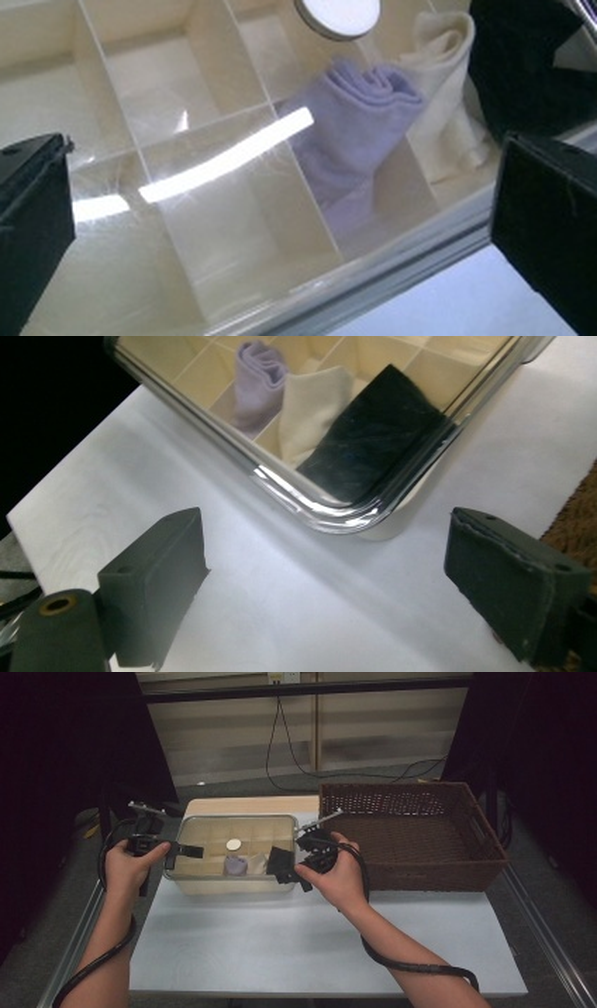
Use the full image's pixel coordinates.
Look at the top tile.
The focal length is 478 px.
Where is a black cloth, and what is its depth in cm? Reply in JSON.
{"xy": [536, 62], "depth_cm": 22.6}
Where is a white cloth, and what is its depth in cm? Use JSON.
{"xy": [439, 75], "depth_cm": 20.1}
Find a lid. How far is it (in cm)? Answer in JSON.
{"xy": [209, 57], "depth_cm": 22.8}
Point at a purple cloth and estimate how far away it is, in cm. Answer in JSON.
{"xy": [352, 123], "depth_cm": 18.0}
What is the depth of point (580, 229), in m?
0.073
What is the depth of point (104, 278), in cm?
19.6
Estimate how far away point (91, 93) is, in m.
0.208
